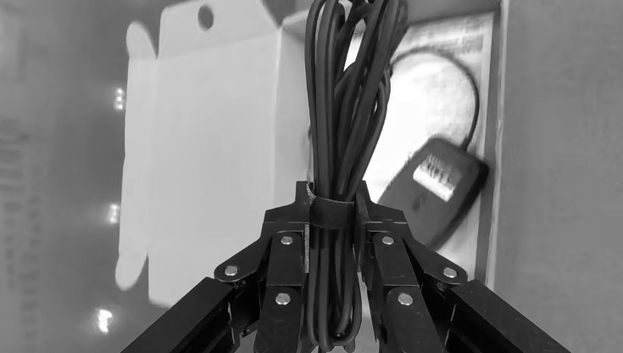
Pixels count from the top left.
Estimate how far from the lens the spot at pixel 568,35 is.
Along the camera's viewing axis, the spot at pixel 568,35 is 23.9 centimetres out.
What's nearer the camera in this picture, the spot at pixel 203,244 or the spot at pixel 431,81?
In this photo, of the spot at pixel 203,244 and the spot at pixel 431,81, the one closer to the camera is the spot at pixel 431,81.
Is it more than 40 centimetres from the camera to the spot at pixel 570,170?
No.
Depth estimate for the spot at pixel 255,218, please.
From where the picture was taken, the spot at pixel 255,218 is about 32.8 centimetres away.
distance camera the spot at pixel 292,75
The spot at pixel 292,75 appears at a camera distance of 33.3 centimetres.
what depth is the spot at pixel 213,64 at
Looking through the camera, the spot at pixel 213,64 is about 36.9 centimetres away.
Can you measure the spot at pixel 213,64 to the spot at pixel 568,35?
Between the spot at pixel 213,64 and the spot at pixel 568,35, the distance is 29.5 centimetres.
